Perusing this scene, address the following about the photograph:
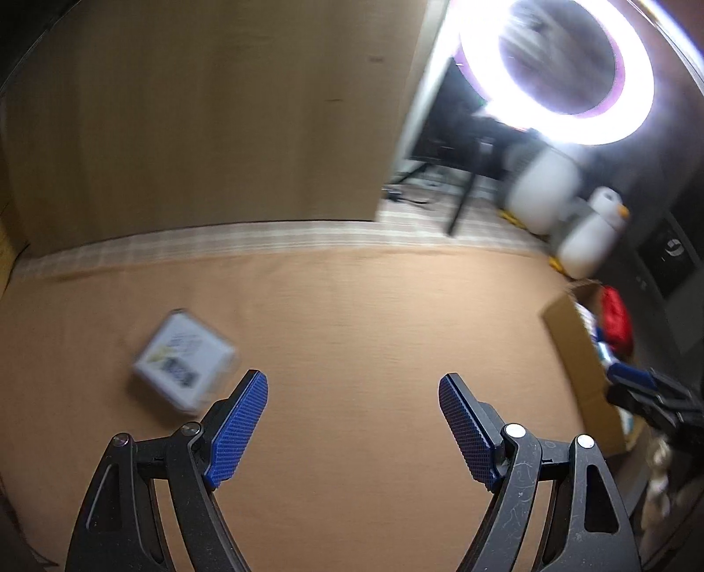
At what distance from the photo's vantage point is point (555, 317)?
0.302m

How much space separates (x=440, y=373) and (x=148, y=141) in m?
0.372

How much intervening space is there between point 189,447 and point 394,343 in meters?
0.189

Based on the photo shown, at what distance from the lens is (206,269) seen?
228mm

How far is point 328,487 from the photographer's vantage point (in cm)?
15.4

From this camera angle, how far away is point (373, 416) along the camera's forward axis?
19.1 cm

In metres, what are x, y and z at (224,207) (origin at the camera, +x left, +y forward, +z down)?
(0.149, 0.275, -0.107)

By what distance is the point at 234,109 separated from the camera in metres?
0.199

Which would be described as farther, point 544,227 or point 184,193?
point 544,227

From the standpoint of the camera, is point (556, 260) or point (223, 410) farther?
point (556, 260)

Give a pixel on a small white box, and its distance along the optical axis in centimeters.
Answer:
[185,363], 15.7 centimeters

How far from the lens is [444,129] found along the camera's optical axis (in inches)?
13.38

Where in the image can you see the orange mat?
[352,317]

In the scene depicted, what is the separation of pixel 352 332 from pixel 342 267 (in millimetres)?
70

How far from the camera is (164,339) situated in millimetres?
160

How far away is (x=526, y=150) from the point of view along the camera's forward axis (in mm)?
378

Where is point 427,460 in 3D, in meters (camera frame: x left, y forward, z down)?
(-0.057, 0.178, 0.125)

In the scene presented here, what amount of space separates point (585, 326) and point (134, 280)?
1.693ft
